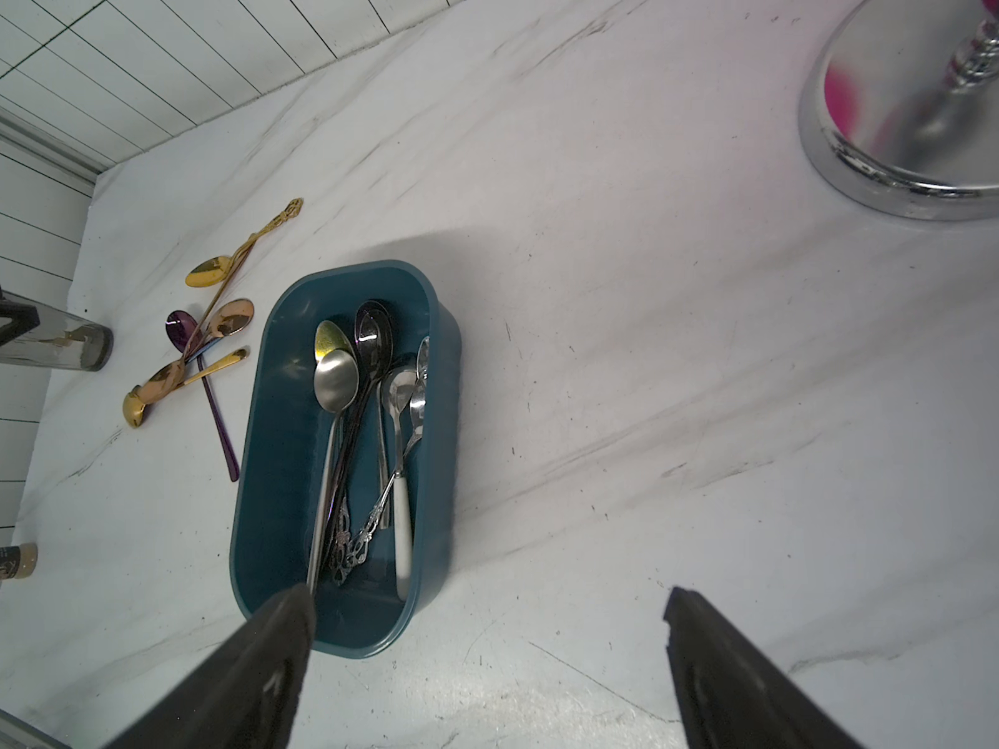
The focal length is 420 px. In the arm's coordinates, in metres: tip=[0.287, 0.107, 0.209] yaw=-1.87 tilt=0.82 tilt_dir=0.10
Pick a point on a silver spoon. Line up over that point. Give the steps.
Silver spoon: pixel (401, 383)
Going straight down, the gripper lands at: (606, 543)
Error right in the picture ≈ -0.155 m
Error up in the picture ≈ 0.109 m
Picture right, in the arm's axes = (cos(yaw), sin(yaw)) = (cos(-1.87), sin(-1.87)) = (-0.295, -0.956)
Picture up, in the arm's axes = (-sin(yaw), cos(yaw)) = (0.956, -0.295)
Move = error right * picture right + error up * picture up = -0.155 * (-0.295, -0.956) + 0.109 * (0.956, -0.295) = (0.150, 0.116) m
Target = tip + move = (0.287, 0.107) + (0.150, 0.116) = (0.437, 0.223) m
Length of the move = sqrt(0.150^2 + 0.116^2) = 0.190 m
Lined up already (within 0.02 m)? 0.190 >= 0.02, so no
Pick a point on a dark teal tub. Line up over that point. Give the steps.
Dark teal tub: pixel (364, 617)
Going straight down, the gripper lands at: (606, 543)
Error right in the picture ≈ -0.168 m
Error up in the picture ≈ -0.052 m
Picture right, in the arm's axes = (cos(yaw), sin(yaw)) = (cos(-1.87), sin(-1.87)) = (-0.295, -0.956)
Picture up, in the arm's axes = (-sin(yaw), cos(yaw)) = (0.956, -0.295)
Move = error right * picture right + error up * picture up = -0.168 * (-0.295, -0.956) + (-0.052) * (0.956, -0.295) = (0.000, 0.176) m
Target = tip + move = (0.287, 0.107) + (0.000, 0.176) = (0.287, 0.283) m
Length of the move = sqrt(0.000^2 + 0.176^2) = 0.176 m
Lined up already (within 0.02 m)? 0.176 >= 0.02, so no
